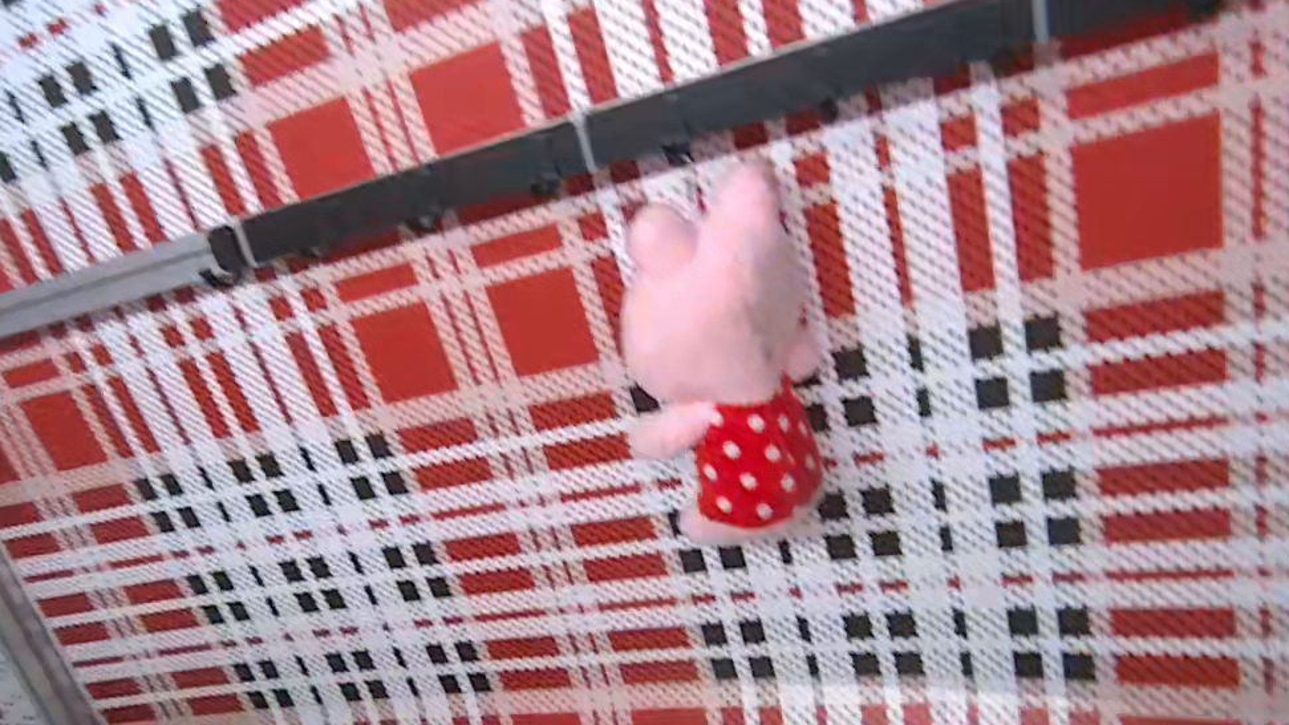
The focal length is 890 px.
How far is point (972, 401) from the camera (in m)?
0.57
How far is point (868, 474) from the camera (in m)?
0.61
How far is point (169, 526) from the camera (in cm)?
82.8
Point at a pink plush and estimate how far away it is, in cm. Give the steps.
Pixel: (712, 315)
Endpoints: (707, 209), (738, 540)
Span in pixels = sqrt((738 - 707)^2 + (540 - 209)^2) = 332 px
Physical span: about 17.9 cm
Distance = focal length * physical span / span in pixels = 890 * 17.9 / 332 = 48.0 cm
